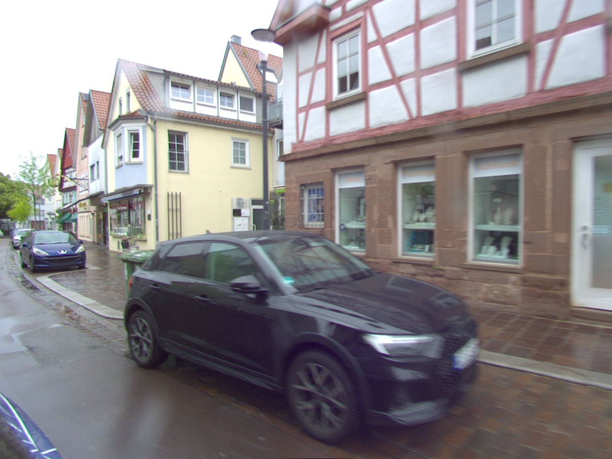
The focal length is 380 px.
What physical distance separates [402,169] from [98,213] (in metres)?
31.0

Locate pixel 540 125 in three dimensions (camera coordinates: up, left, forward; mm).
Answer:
(1407, -3274, 5197)

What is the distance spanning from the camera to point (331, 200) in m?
8.15

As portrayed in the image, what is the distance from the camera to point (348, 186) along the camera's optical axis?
8.03 m

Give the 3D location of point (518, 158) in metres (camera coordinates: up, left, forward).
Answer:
(1.04, -3.19, 5.58)

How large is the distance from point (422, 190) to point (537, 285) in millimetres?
2861

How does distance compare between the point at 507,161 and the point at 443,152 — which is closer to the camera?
the point at 507,161

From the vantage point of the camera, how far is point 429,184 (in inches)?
292

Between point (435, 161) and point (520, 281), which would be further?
point (435, 161)

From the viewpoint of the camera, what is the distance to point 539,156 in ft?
17.0

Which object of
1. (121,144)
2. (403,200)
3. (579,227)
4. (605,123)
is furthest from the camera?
(121,144)

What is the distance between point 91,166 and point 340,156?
2744 cm

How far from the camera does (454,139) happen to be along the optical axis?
20.0ft

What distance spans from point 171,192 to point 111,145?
868 centimetres

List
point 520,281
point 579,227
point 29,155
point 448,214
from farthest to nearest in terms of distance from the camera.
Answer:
point 29,155 > point 448,214 > point 520,281 > point 579,227

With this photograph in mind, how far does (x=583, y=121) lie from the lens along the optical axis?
482cm

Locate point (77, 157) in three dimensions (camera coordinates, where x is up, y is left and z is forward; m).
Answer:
(6.86, 22.23, 38.09)

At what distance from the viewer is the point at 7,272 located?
15.4 m

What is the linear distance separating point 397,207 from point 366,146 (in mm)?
1321

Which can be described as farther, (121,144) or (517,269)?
(121,144)

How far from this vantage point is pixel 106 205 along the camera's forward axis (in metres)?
26.2

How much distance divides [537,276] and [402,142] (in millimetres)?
3080

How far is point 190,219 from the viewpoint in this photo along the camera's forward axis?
18.4 m
